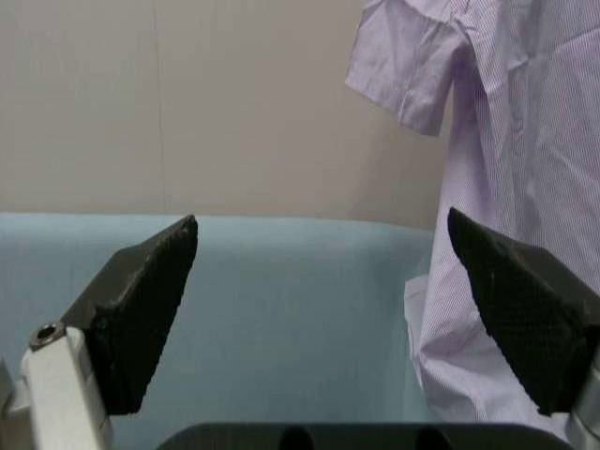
does the point at 162,209 exceed 2000mm in distance from the camera
Return JSON. -> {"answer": false}
Based on this photo, what's the distance between the point at 162,209 and the point at 176,209, in mm? Return JSON. -> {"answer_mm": 36}
Report the depth value at the point at 176,209. Give it in mm. Return JSON. -> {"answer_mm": 758}
